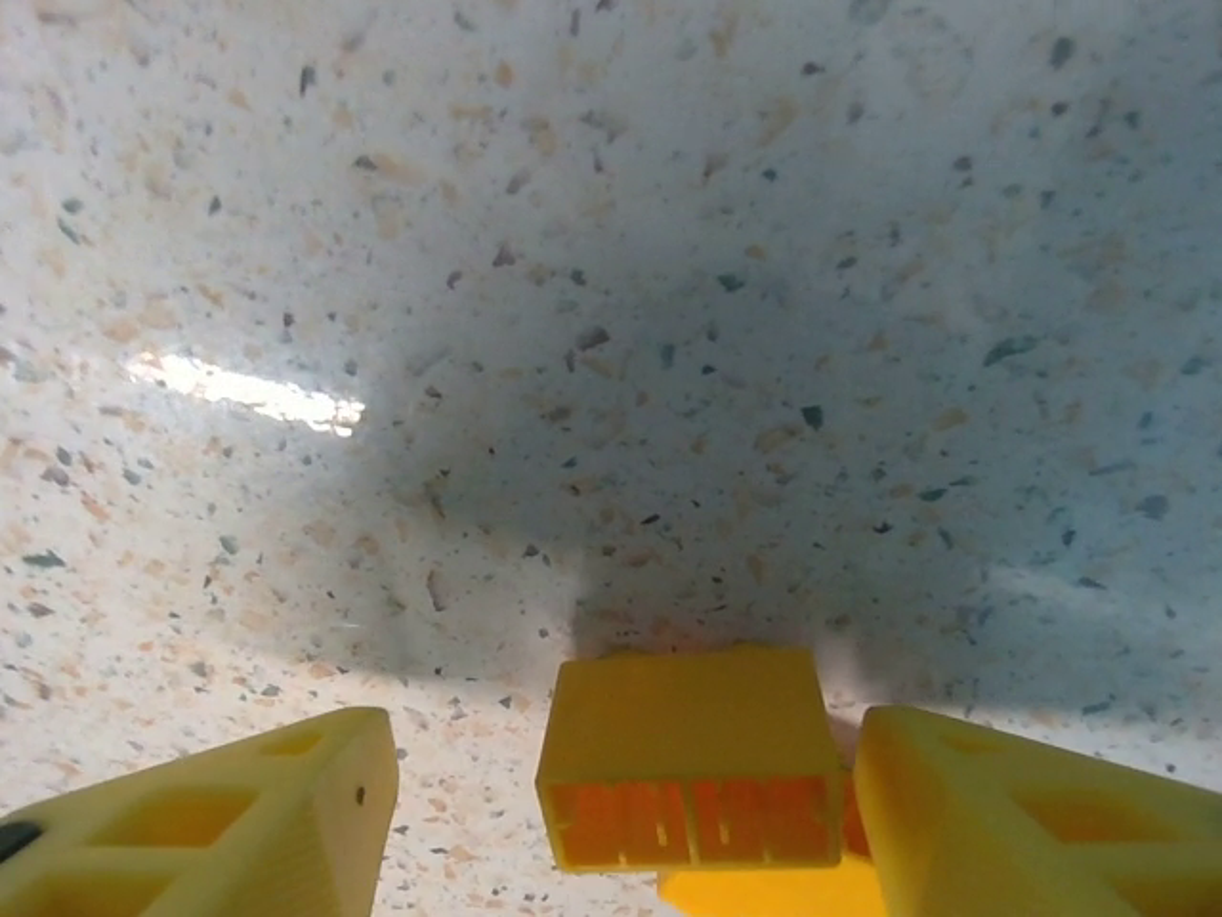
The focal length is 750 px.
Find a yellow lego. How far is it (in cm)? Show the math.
Position in the image: (688, 755)
Edges: (540, 762), (838, 757)
Span in the image = sqrt((838 - 540)**2 + (762 - 757)**2) = 298 px
Real span ~ 3.2 cm
Distance from the camera = focal length * real span / span in the image = 750 * 3.2 / 298 = 8.1 cm
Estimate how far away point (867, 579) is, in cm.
9.2
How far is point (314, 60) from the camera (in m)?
0.072
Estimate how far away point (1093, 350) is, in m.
0.078
